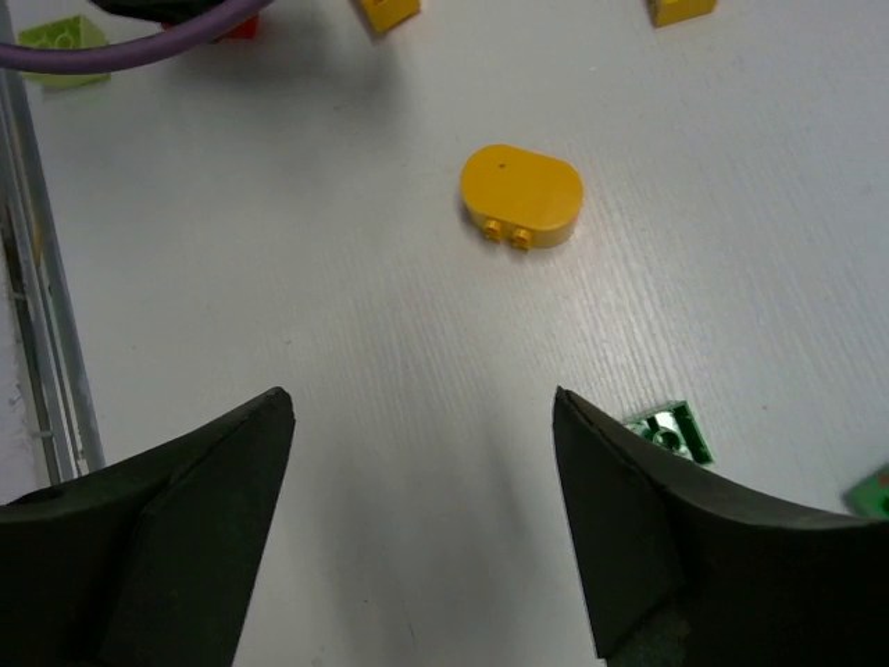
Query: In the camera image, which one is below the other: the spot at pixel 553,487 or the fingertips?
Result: the spot at pixel 553,487
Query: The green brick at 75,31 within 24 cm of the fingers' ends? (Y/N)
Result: N
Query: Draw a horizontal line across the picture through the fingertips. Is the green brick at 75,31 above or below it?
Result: above
